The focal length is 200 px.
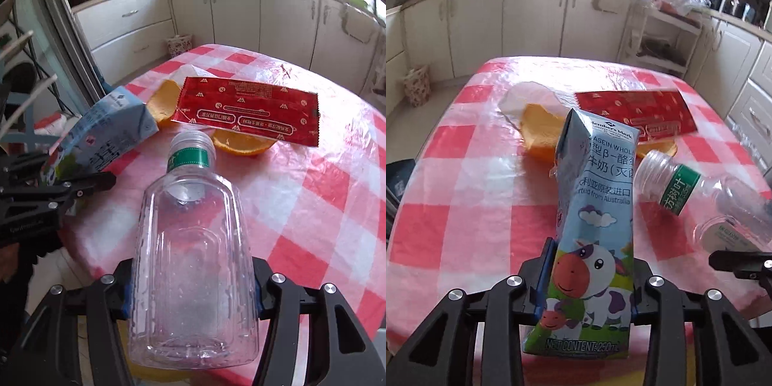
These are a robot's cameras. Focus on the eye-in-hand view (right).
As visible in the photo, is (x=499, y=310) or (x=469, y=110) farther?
(x=469, y=110)

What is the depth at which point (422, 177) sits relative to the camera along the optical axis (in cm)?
15.1

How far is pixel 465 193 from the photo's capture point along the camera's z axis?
152 mm

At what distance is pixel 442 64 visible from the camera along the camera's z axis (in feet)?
2.92

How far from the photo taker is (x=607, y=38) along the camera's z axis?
0.94m

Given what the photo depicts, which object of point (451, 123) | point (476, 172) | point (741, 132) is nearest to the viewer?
point (476, 172)

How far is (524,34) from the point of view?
872 mm

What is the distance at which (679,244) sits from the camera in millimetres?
151

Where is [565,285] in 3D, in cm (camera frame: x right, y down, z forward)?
(-0.5, 3.6, 7.2)

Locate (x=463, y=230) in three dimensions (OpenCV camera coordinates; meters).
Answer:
(-0.088, 0.029, 0.133)

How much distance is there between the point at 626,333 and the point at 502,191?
13.8 centimetres

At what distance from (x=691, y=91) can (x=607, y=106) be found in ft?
1.11

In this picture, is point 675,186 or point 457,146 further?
point 457,146

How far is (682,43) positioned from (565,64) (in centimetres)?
108.3

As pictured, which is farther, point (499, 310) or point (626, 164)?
point (626, 164)

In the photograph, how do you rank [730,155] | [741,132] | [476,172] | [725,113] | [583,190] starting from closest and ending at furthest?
[583,190] < [476,172] < [730,155] < [741,132] < [725,113]

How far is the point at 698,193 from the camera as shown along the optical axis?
0.12 meters

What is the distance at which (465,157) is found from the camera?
0.17 meters

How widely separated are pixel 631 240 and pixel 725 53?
1093 mm

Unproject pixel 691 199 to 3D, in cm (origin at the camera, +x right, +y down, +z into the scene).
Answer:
(8.1, 0.5, 12.8)

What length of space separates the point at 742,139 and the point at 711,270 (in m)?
0.80

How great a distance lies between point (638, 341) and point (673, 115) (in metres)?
0.23

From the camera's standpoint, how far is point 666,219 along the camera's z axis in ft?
0.54
